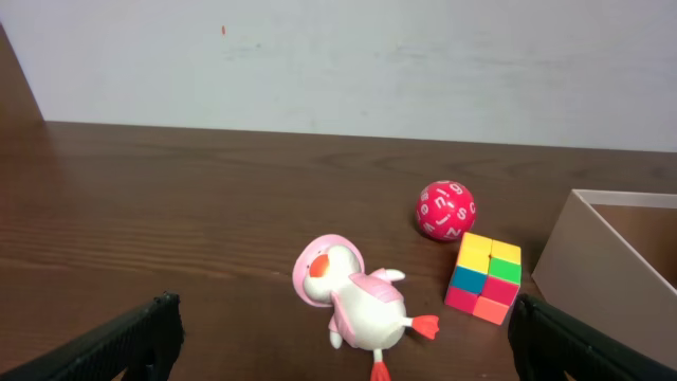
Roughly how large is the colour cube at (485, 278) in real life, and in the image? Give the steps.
Actual span ~ 6.6 cm
Edge pixels: (475, 315), (497, 241)
Span in the image = sqrt((497 - 475)**2 + (315 - 241)**2) = 77 px
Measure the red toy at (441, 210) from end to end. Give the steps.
Actual span ~ 5.9 cm
Edge pixels: (416, 210), (475, 210)
Span in the image = 475 - 416 = 59 px
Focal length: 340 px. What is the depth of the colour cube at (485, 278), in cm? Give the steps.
Distance from the camera = focal length * actual span / span in the image = 340 * 6.6 / 77 = 29.1 cm
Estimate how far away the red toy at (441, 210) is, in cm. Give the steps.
Distance from the camera = focal length * actual span / span in the image = 340 * 5.9 / 59 = 34.0 cm
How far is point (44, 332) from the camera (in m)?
0.264
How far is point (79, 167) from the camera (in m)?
0.479
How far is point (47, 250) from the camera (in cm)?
34.0
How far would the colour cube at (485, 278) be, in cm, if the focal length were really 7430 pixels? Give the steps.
Distance from the camera = focal length * actual span / span in the image = 7430 * 6.6 / 77 = 636.9 cm
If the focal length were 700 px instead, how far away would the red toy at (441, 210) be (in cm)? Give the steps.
Distance from the camera = focal length * actual span / span in the image = 700 * 5.9 / 59 = 70.0 cm
